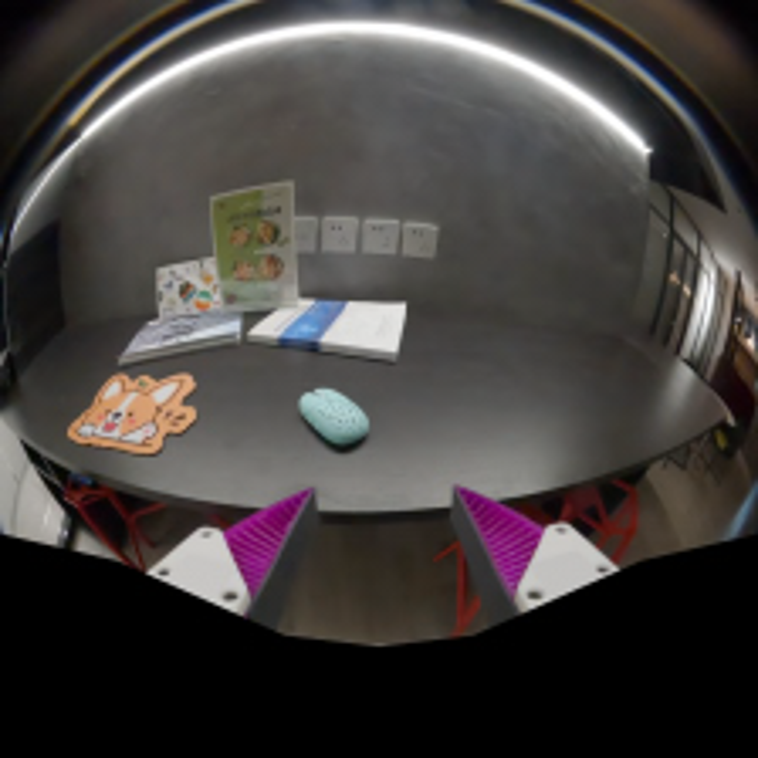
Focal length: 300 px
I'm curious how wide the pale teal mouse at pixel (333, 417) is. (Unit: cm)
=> About 5.7 cm across.
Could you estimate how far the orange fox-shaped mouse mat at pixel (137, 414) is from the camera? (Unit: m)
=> The camera is 0.332 m from the orange fox-shaped mouse mat at pixel (137, 414).
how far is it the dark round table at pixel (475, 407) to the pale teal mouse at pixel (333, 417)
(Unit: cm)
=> The distance is about 21.3 cm.
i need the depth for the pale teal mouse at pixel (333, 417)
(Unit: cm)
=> Estimated at 34.0 cm.
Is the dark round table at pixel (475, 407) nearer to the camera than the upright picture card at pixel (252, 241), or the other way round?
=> The dark round table is nearer.
